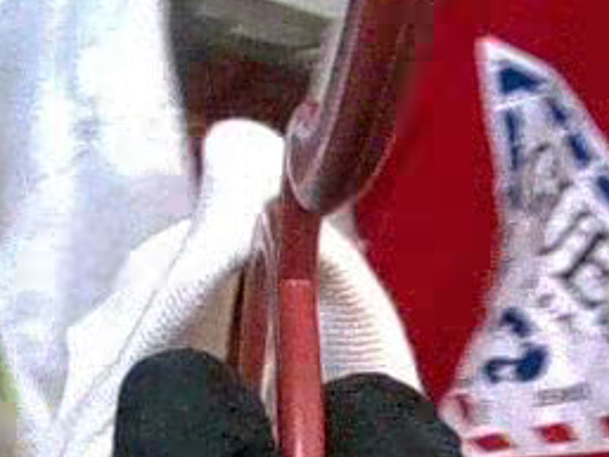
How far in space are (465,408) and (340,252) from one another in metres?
0.386

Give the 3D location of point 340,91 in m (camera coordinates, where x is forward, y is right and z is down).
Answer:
(0.074, 0.003, -0.010)

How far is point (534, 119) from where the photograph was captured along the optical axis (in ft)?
1.469

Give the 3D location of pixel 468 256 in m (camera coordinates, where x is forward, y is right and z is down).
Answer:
(0.490, 0.081, 0.015)

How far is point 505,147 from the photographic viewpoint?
46.4cm

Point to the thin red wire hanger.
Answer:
(363, 69)

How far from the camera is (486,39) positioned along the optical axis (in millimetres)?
473

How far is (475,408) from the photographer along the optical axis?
1.574 ft

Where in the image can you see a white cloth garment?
[136, 339]

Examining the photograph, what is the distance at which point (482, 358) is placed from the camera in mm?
486

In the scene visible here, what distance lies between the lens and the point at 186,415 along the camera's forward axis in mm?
77

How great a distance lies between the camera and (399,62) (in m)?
0.071

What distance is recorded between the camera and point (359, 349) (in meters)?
0.115
